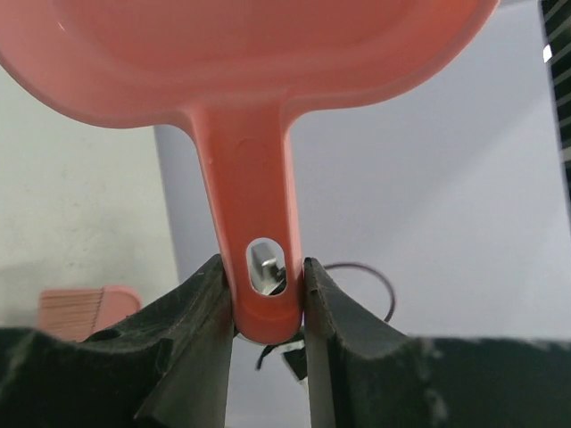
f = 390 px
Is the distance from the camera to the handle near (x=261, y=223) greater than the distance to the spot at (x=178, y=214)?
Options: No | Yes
No
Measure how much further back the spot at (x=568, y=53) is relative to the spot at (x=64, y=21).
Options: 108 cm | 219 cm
219 cm
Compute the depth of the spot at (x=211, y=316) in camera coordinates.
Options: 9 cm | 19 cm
9 cm
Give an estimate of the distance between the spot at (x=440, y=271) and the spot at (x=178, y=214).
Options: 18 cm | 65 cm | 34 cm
65 cm
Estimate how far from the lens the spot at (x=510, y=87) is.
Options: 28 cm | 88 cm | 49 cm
88 cm
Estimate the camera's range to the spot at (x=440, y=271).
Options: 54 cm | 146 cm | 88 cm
88 cm
